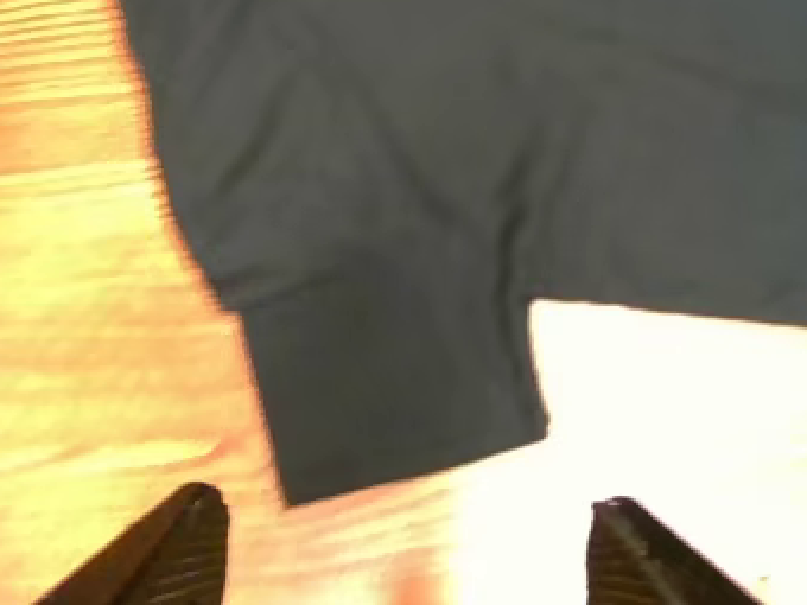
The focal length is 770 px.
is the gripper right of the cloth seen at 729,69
no
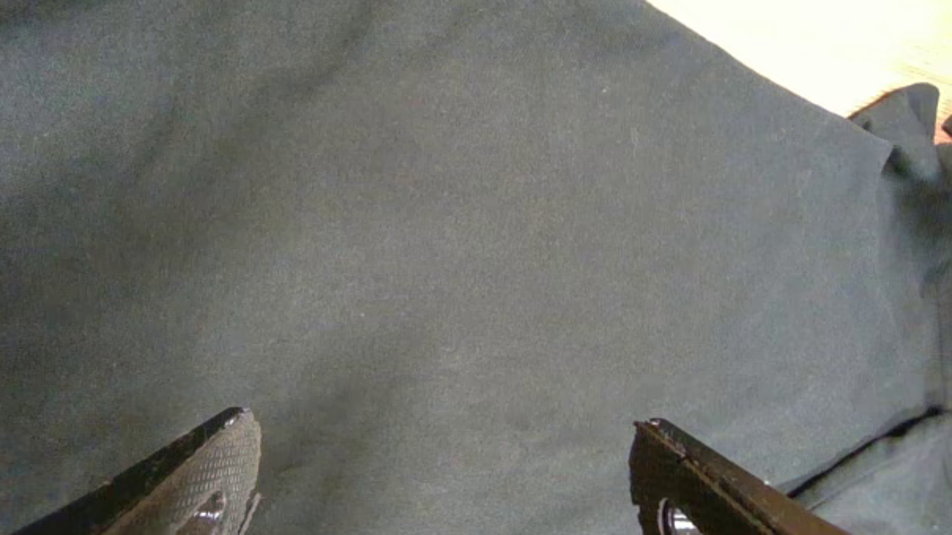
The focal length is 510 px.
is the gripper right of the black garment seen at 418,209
yes
